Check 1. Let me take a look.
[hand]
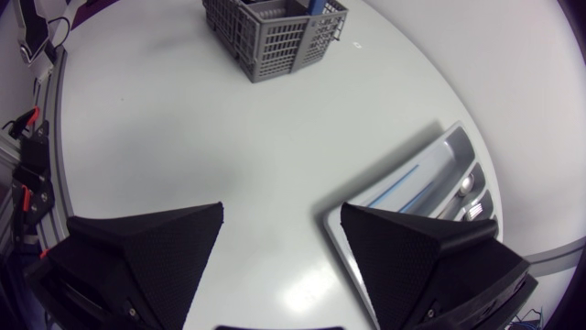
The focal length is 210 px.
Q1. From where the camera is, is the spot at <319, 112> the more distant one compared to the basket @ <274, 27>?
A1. Yep

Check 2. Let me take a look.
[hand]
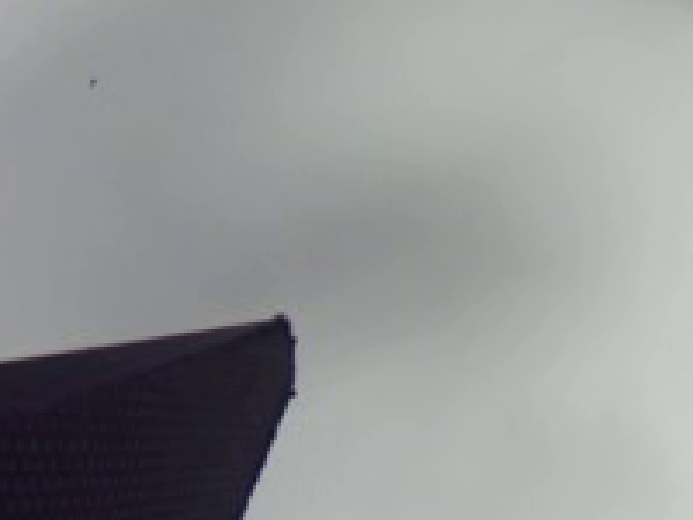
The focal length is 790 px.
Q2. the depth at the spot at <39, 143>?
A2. 26.3cm

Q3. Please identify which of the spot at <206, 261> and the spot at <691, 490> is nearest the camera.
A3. The spot at <691, 490>

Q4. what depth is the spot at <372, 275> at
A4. 22.6cm

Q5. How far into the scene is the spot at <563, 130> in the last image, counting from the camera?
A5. 22.3cm

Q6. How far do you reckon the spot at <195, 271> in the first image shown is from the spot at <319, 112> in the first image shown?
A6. 27.4cm

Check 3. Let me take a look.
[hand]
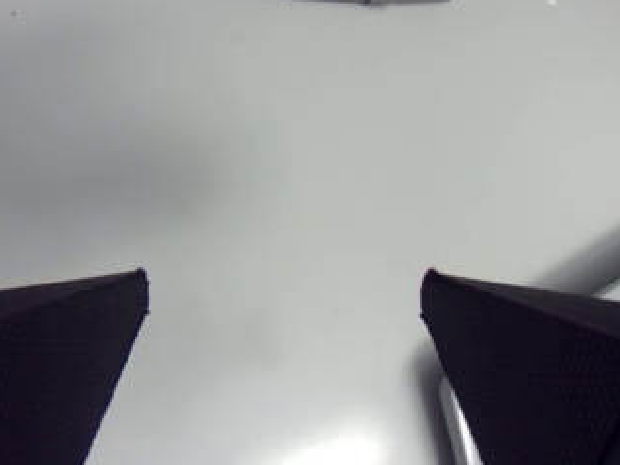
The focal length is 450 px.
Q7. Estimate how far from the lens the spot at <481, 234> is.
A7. 27.7cm

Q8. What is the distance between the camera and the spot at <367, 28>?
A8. 28.3cm

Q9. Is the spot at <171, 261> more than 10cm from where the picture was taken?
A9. Yep

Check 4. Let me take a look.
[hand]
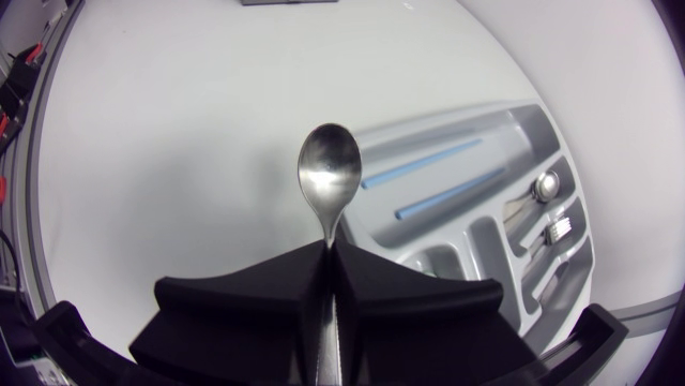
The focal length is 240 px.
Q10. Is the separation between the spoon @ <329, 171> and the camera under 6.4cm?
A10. Nope

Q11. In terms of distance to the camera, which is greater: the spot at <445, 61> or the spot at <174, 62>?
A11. The spot at <445, 61>

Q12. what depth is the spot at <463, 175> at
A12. 23.1cm

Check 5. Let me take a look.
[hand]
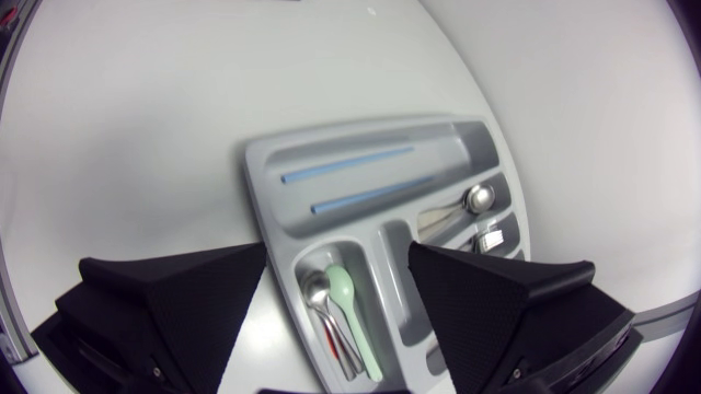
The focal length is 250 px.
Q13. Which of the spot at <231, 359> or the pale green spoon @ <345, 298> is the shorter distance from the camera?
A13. The spot at <231, 359>

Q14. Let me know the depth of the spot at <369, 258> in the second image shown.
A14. 22.7cm

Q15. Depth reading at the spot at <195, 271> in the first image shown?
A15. 7.0cm

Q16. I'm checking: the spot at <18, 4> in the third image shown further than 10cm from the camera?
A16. Yep

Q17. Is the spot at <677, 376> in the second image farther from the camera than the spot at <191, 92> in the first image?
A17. Nope

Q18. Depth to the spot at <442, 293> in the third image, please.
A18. 9.5cm

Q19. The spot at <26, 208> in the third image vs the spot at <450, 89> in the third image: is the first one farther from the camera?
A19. Nope

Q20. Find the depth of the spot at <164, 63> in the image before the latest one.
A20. 19.4cm

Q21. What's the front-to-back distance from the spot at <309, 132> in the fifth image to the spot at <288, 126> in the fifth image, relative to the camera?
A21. 3.6cm

